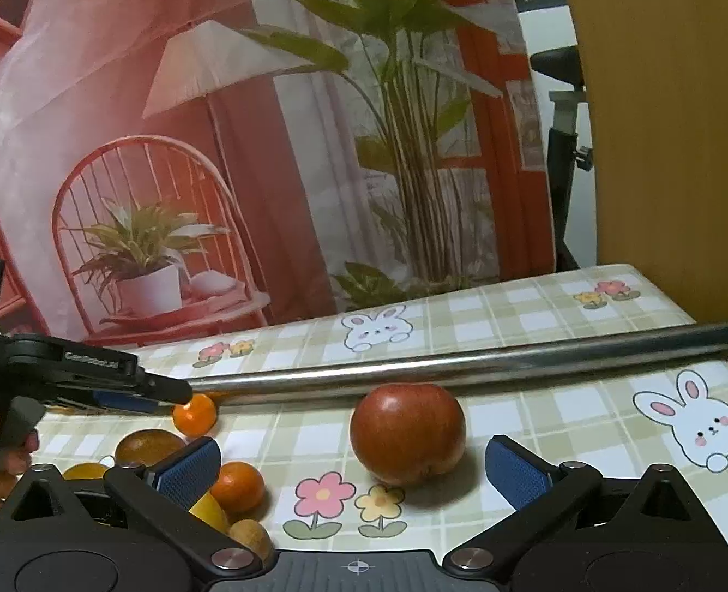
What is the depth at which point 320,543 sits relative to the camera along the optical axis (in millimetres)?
212

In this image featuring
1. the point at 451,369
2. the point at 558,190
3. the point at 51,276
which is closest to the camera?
the point at 451,369

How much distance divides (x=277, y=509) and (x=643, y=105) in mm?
522

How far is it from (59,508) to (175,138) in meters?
0.650

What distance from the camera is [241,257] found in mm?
674

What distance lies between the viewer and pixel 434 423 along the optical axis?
0.219 metres

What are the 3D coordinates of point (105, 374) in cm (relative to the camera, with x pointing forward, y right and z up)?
(19.4, -14.5, -4.0)

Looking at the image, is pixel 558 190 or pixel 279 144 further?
pixel 558 190

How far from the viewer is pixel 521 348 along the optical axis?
29.4 cm

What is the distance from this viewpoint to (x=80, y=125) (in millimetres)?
554

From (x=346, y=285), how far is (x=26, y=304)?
725mm

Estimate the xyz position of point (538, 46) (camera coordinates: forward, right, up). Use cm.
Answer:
(89.4, 47.0, 69.4)

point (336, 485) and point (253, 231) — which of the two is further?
point (253, 231)

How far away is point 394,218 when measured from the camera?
2.100 feet

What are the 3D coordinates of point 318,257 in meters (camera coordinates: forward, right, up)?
(0.674, -0.074, 0.063)

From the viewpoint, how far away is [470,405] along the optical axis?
29.1 cm

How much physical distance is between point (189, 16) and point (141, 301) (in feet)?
1.717

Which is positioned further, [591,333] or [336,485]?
[591,333]

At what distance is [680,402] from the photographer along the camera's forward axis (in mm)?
228

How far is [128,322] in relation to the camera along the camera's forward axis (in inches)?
28.38

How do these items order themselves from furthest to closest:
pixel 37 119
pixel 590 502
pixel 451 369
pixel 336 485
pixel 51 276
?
pixel 51 276 > pixel 37 119 > pixel 451 369 > pixel 336 485 > pixel 590 502

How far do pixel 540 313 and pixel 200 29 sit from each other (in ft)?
2.036

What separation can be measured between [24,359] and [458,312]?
1.268ft
